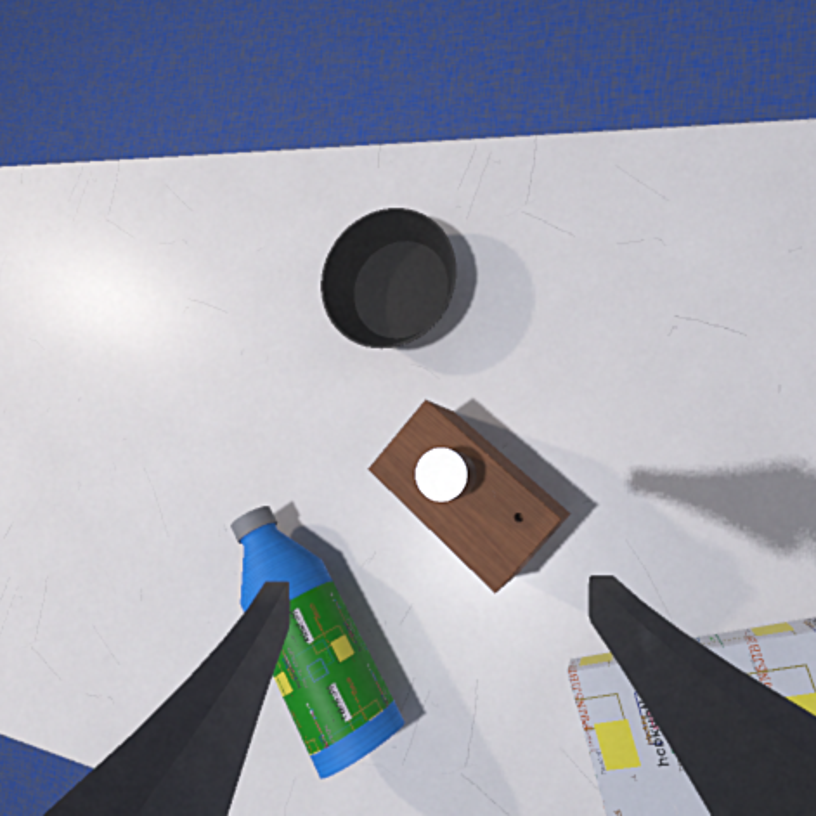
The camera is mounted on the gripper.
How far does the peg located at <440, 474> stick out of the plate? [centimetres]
approximately 2.5 centimetres
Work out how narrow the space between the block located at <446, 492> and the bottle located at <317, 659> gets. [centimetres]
approximately 8.0 centimetres
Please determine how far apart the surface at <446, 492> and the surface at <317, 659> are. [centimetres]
approximately 14.3 centimetres
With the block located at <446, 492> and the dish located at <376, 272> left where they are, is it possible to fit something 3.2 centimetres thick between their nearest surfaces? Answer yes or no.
yes
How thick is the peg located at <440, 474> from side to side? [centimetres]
approximately 2.8 centimetres
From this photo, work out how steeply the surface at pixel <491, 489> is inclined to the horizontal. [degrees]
approximately 0 degrees
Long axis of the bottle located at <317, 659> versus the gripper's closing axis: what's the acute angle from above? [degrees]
approximately 59 degrees
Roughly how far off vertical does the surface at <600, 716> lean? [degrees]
approximately 90 degrees
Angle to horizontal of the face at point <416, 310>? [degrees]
approximately 0 degrees
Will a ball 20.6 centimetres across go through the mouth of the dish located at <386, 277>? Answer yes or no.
no
